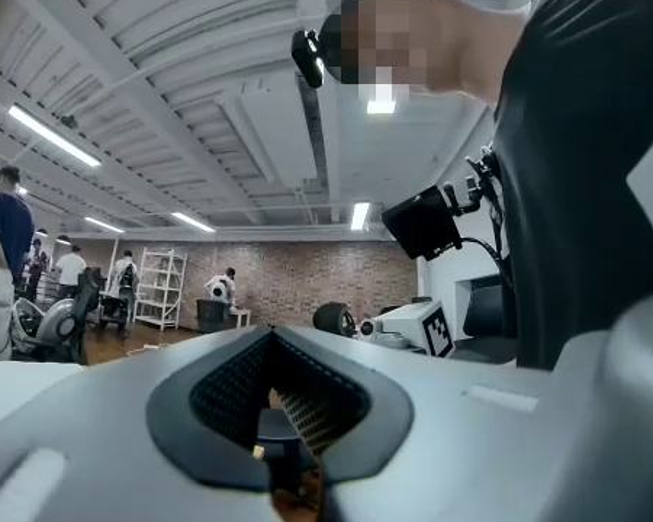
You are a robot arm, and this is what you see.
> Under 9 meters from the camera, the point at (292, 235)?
Yes
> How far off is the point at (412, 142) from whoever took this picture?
2.5 meters
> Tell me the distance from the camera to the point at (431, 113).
2.0 meters
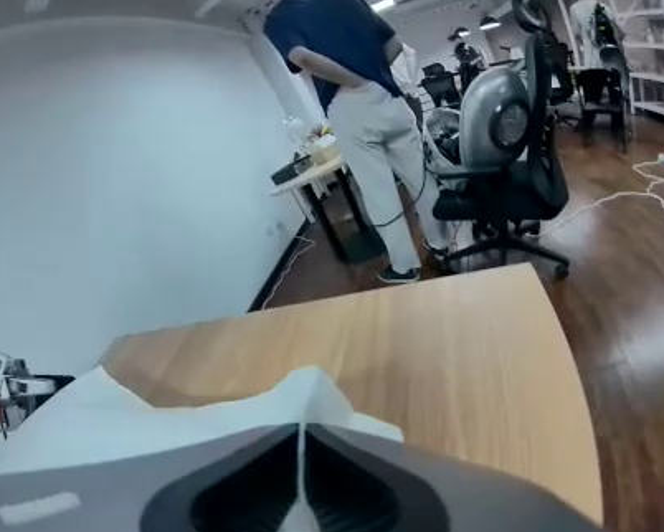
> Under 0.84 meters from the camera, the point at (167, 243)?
No
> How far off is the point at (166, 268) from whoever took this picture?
1.4 meters
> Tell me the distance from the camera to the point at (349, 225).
2.6 meters
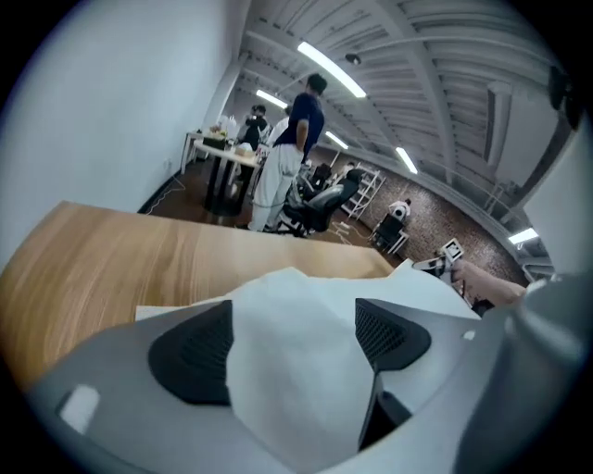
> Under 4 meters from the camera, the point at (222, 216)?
Yes
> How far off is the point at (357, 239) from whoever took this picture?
3.4 meters
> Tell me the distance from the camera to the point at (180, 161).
1.8 meters
